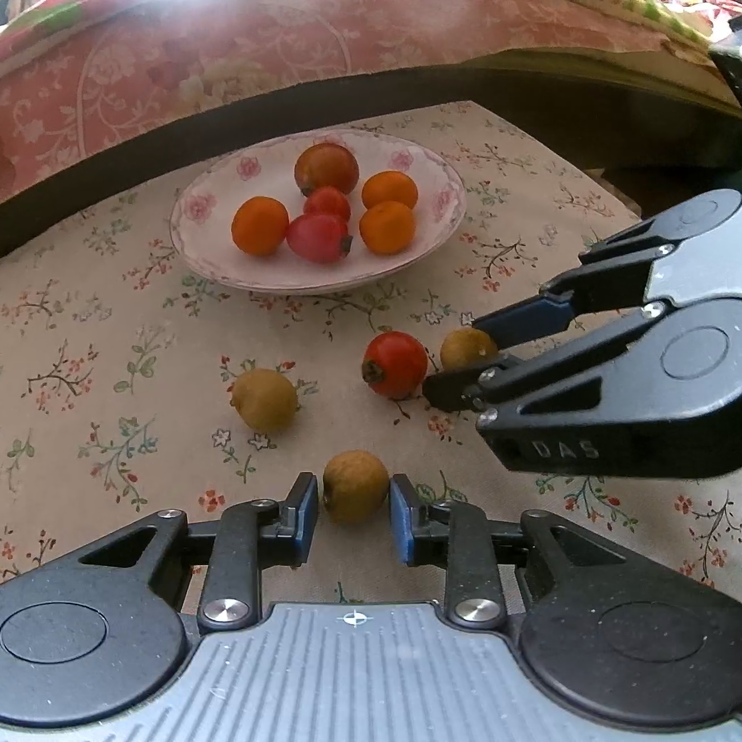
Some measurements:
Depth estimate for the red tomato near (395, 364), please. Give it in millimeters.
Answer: 179
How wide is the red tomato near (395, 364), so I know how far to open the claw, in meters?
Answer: 0.028
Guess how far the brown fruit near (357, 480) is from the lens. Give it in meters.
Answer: 0.152
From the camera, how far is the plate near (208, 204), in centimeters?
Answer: 25.9
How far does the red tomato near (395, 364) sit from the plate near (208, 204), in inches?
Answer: 7.2
